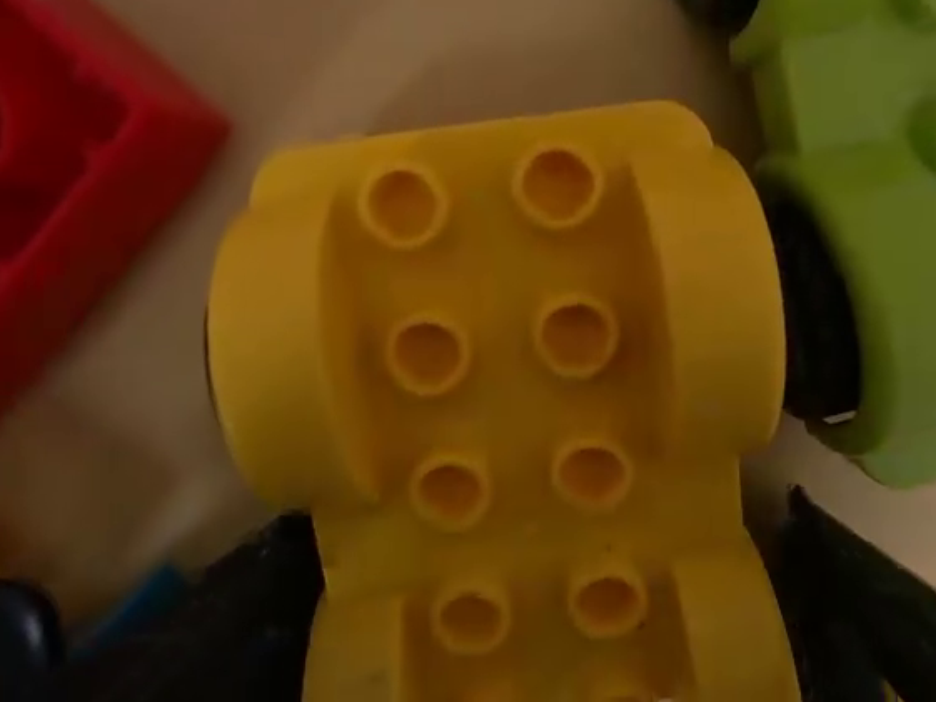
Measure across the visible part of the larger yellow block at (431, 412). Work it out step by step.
Physical span ≈ 5.7 cm
Opposite edges: (223, 420), (780, 400)
Apparent span = sqrt((780 - 223)^2 + (420 - 400)^2) = 557 px
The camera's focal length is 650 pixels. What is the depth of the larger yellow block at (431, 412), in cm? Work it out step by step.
Depth = focal length * physical span / apparent span = 650 * 5.7 / 557 = 6.7 cm
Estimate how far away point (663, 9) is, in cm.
8.8
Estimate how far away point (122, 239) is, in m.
0.084
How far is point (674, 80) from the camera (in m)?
0.089
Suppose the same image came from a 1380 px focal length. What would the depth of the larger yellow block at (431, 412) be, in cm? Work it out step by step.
Depth = focal length * physical span / apparent span = 1380 * 5.7 / 557 = 14.1 cm
